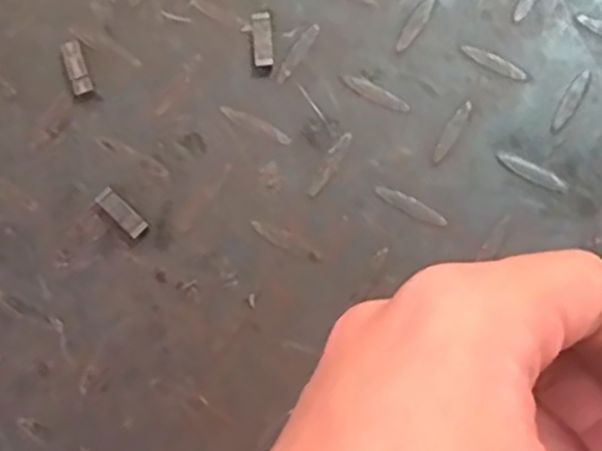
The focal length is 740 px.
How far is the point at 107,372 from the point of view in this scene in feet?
0.715

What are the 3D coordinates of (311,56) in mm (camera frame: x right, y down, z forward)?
(3, -54, 238)

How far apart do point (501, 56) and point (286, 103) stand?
0.071 meters

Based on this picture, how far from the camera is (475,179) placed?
0.229 metres

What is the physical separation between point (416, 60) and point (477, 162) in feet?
0.127

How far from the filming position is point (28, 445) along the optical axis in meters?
0.213

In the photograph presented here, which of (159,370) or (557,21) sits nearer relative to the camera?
(159,370)

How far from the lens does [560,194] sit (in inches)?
8.98

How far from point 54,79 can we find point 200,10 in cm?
5.2

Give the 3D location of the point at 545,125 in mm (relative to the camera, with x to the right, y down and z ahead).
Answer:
(77, -32, 233)

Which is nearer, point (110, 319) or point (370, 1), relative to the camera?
point (110, 319)

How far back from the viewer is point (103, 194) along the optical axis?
225 millimetres

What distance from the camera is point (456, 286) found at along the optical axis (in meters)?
0.127

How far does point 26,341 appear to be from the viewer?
0.219 meters

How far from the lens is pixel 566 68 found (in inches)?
9.32

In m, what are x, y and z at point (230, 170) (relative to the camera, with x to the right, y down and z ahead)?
(-0.022, -0.017, 0.230)

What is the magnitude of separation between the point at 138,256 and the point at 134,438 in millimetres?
53

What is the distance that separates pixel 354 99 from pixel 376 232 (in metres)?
0.044

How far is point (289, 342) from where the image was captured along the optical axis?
0.719 feet

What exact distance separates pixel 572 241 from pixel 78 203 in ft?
0.497
